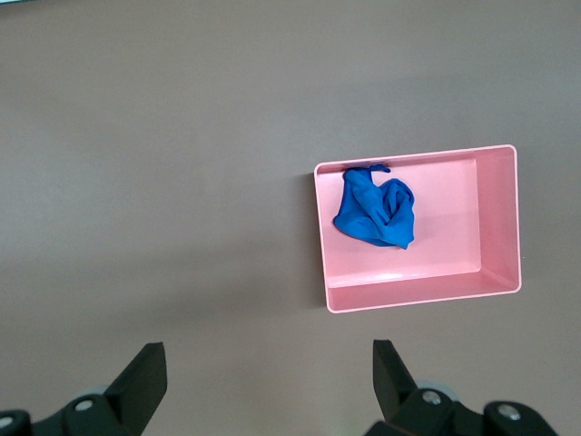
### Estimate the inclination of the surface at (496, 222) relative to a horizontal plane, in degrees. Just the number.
83

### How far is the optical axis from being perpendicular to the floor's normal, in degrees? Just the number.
84

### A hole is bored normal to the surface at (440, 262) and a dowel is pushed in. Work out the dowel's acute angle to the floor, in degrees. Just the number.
90

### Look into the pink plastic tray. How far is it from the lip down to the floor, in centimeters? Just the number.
8.7

